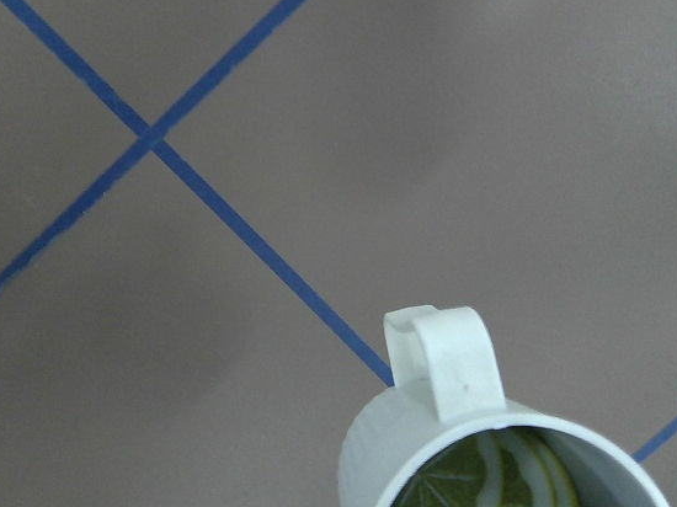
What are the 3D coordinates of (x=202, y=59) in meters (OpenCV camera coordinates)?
(-0.081, -0.116, 0.339)

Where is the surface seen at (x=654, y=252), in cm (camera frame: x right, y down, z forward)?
(21.2, 0.0, 39.1)

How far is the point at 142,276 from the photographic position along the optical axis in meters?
0.360

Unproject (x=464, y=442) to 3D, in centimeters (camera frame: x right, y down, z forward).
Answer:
(4.1, 6.2, 18.8)

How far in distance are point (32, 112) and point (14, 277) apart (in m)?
0.103

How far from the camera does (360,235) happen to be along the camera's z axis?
369 millimetres

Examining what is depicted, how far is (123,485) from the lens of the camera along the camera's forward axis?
387 mm

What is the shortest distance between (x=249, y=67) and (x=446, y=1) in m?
0.125

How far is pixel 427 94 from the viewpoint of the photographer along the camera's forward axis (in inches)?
14.01

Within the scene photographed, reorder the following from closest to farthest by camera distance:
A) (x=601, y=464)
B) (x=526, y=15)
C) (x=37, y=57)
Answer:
1. (x=601, y=464)
2. (x=37, y=57)
3. (x=526, y=15)

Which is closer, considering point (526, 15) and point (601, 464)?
point (601, 464)

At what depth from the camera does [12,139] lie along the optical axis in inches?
13.25

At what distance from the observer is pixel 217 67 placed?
34.1 cm

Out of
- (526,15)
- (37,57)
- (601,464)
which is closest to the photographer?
(601,464)

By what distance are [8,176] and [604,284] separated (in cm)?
38.9

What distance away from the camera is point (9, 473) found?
1.237 feet

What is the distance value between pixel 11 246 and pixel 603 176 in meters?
0.378

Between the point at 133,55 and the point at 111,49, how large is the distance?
1.3cm

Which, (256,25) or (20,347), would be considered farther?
(20,347)

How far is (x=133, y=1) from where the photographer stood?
0.329m

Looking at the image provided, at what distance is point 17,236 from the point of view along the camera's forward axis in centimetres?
34.8

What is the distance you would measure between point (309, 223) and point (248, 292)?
2.36 inches
